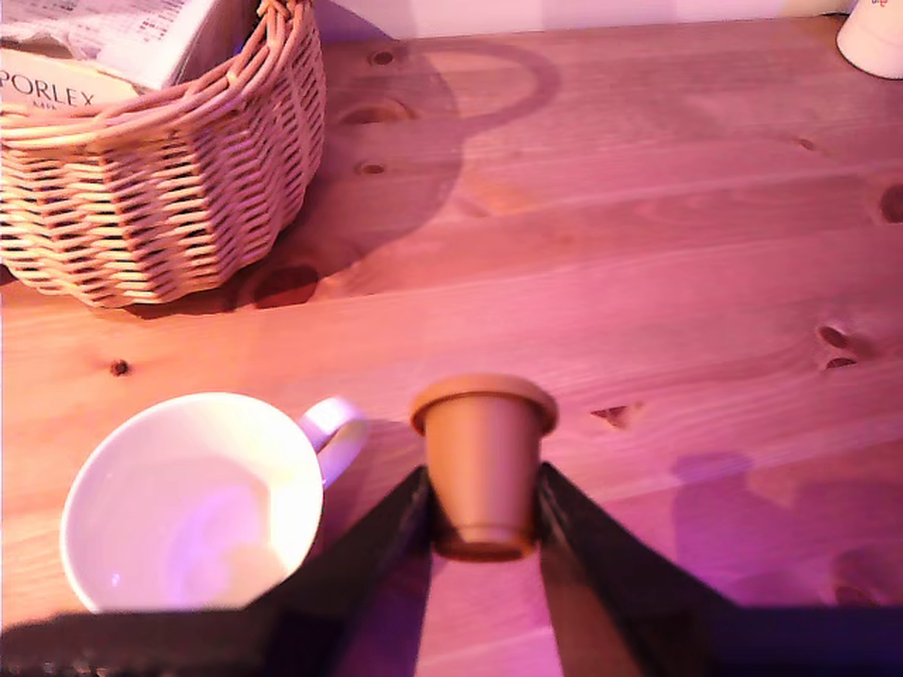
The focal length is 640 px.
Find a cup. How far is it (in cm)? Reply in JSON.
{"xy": [198, 519], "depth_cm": 27.8}
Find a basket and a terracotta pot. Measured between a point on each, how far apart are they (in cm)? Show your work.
Basket: at (157, 184), depth ≈ 26.6 cm
Terracotta pot: at (481, 457), depth ≈ 11.6 cm
Difference across the image ≈ 15.3 cm
Depth difference = 26.6 - 11.6 = 15.0 cm
Straight-line distance = √(difference across the image² + depth difference²) = √(15.3² + 15.0²) = 21.4 cm
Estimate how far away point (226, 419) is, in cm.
24.3
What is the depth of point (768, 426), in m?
0.34
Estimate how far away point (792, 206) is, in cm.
43.1
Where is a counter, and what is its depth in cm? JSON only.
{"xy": [677, 282], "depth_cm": 38.6}
